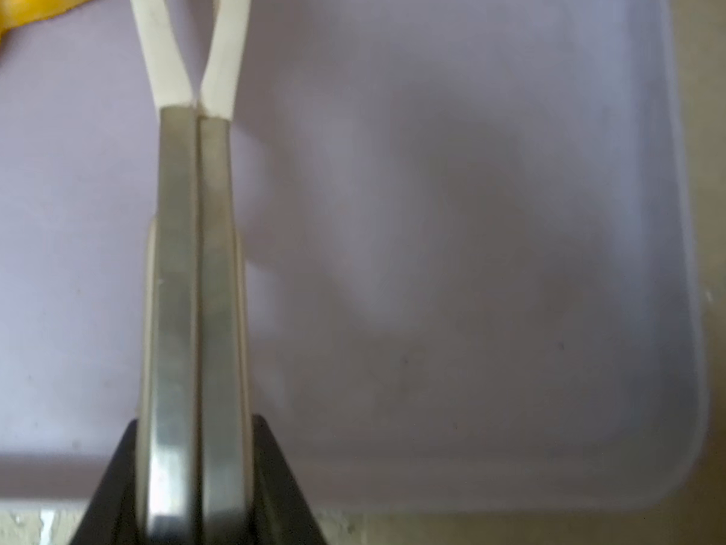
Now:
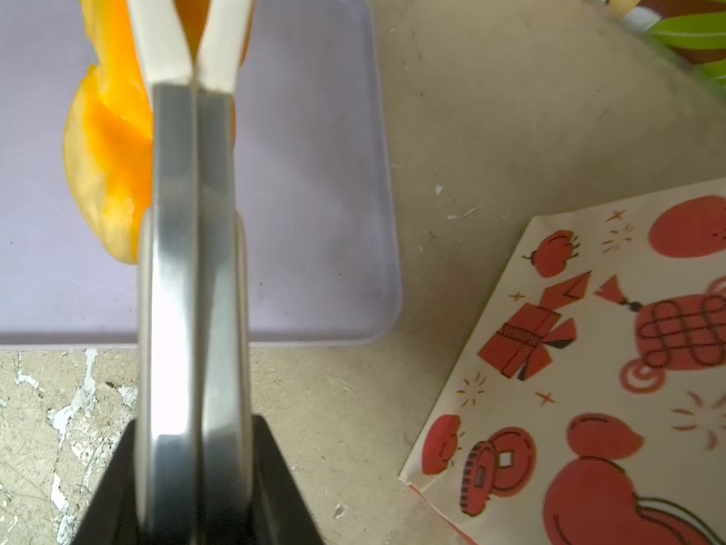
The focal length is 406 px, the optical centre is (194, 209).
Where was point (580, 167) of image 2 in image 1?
out of view
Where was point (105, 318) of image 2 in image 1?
[83, 423]
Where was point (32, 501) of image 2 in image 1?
out of view
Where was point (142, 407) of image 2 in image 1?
moved
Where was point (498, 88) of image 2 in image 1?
out of view
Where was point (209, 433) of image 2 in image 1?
moved
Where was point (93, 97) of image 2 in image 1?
moved
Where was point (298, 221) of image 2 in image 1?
[483, 232]
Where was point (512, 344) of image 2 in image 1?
out of view
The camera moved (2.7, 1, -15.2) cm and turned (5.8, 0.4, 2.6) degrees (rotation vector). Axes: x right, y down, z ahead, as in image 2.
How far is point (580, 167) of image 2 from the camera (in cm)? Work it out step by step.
In image 1: out of view, so can't triangulate
Depth by eye ≈ 32.8 cm
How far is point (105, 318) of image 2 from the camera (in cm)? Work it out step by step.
In image 1: (83, 423)
Lens distortion: small, but non-square pixels can throw off triangulation
Depth by eye ≈ 27.4 cm
